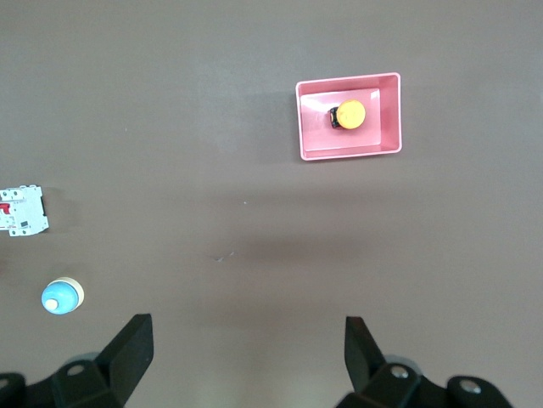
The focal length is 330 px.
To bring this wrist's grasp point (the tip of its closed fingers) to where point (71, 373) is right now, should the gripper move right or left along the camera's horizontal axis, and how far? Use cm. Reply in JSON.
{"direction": "left", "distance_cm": 5.3}

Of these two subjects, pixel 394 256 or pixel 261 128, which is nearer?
pixel 261 128

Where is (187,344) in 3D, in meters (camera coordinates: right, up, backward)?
(-0.159, -0.258, -0.605)

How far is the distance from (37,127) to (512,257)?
0.836 meters

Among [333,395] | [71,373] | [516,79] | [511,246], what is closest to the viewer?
[71,373]

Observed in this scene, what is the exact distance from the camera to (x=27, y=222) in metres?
0.522

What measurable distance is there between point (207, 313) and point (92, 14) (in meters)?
0.525

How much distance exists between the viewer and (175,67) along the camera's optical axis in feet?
1.699

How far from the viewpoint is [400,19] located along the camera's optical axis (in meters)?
0.498

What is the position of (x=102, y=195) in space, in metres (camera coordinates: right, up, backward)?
(-0.293, 0.016, -0.559)

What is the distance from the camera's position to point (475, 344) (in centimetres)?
59.4

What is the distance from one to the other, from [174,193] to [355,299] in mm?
367

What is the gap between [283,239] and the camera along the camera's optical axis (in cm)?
56.7

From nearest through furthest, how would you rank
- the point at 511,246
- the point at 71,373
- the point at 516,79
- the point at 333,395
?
the point at 71,373, the point at 516,79, the point at 511,246, the point at 333,395

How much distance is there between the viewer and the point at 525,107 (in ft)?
1.699

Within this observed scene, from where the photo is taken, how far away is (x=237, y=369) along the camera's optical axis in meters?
0.613

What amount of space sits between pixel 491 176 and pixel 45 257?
30.86 inches

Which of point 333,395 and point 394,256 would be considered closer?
point 394,256

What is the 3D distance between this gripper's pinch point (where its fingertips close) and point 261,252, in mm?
409

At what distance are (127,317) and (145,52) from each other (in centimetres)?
45.9

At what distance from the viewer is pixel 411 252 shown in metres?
0.566

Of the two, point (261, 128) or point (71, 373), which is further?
point (261, 128)

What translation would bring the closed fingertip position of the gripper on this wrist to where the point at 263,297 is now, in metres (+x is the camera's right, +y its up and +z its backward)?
(-0.007, -0.105, -0.422)

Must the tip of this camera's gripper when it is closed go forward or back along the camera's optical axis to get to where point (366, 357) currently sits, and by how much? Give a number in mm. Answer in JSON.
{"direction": "back", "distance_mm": 49}

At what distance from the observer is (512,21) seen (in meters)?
0.495

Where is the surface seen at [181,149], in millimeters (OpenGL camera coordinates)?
(-153, 93, -542)

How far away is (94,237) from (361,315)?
492mm
